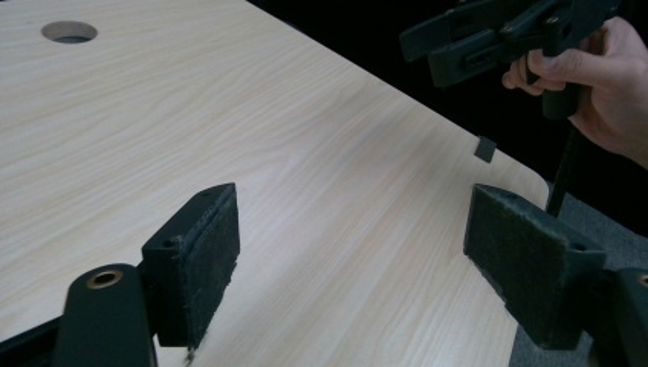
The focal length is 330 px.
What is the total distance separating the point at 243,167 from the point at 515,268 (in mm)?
244

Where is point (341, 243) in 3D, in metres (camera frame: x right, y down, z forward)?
(0.014, 0.048, 0.264)

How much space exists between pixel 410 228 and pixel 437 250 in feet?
0.095

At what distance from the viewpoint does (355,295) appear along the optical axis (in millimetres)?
239

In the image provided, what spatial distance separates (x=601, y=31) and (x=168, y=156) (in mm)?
348

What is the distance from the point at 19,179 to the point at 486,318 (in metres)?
0.357

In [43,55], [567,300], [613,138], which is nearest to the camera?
[567,300]

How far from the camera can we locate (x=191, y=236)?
0.071 m

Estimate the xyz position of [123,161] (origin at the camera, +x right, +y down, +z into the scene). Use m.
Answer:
(-0.161, -0.018, 0.264)

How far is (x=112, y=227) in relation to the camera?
0.227 metres

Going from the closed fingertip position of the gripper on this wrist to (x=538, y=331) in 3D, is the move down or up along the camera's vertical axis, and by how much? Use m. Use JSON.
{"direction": "down", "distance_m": 0.025}

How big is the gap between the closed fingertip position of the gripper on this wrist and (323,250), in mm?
150

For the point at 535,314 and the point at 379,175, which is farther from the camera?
the point at 379,175

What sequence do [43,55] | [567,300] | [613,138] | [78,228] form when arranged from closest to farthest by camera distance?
[567,300], [78,228], [613,138], [43,55]

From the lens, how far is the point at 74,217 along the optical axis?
8.83 inches

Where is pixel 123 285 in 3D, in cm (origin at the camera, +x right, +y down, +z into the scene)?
(-3.8, 1.9, 6.1)

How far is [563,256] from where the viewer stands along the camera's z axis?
0.221 feet

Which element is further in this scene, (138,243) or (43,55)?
(43,55)

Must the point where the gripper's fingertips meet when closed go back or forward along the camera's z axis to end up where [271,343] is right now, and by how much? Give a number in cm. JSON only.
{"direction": "forward", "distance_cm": 9.1}

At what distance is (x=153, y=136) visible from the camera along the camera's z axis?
288 mm

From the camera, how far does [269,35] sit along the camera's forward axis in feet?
1.494

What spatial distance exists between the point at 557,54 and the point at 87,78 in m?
0.386

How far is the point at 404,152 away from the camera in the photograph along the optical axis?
36.0cm

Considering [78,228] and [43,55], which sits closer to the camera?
[78,228]

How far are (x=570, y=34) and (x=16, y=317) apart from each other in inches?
14.10

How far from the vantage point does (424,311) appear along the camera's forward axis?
0.801ft

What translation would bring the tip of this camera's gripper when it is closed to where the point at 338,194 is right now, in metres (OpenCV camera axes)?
(0.003, 0.003, 0.184)
